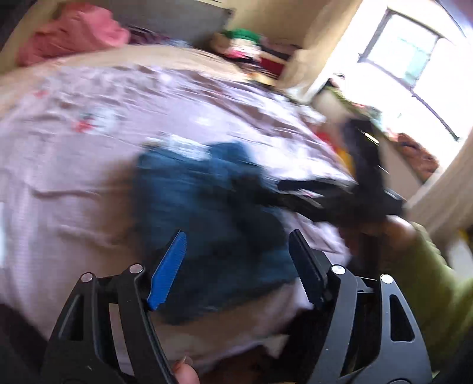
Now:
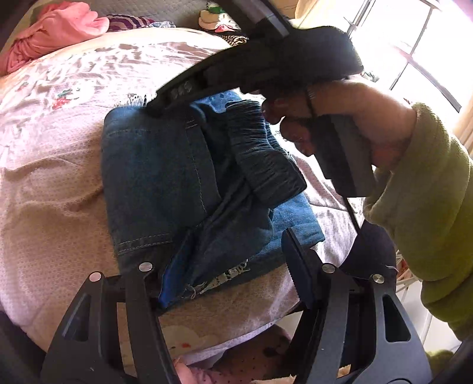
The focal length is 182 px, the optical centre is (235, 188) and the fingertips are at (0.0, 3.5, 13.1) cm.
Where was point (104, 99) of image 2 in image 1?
[127, 133]
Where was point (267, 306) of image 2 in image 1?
[256, 326]
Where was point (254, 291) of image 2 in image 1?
[248, 313]
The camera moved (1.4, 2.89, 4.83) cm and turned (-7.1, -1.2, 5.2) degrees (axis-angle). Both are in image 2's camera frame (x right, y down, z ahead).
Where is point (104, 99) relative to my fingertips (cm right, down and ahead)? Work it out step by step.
In image 1: (127, 133)
Lens distortion: too large to triangulate
Estimated depth ≈ 19.5 cm
Right of the camera ≈ -19.6 cm
Down from the camera ≈ -13.3 cm
Offset = (right, down, depth) - fingertips = (-19.6, -13.3, 19.5) - (0.0, 3.5, 13.1) = (-19.6, -16.8, 6.4) cm
Would closing now pinch that exact spot? no
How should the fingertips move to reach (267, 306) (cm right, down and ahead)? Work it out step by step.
In image 1: (256, 326)
Lens distortion: too large to triangulate
Estimated depth ≈ 15.0 cm
Right of the camera ≈ 3.1 cm
Down from the camera ≈ 11.7 cm
Offset = (right, down, depth) - fingertips = (3.1, 11.7, 15.0) - (0.0, 3.5, 13.1) = (3.1, 8.2, 1.9) cm
Would closing now pinch that exact spot? no
